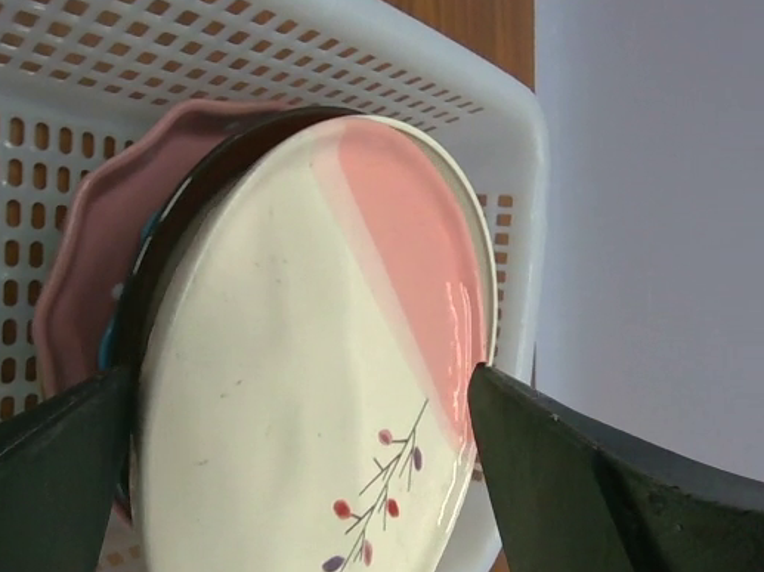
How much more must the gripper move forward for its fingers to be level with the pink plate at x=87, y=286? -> 0.058 m
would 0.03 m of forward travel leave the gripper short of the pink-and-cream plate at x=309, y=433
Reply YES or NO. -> NO
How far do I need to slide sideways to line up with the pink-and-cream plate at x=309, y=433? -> right by 0.003 m
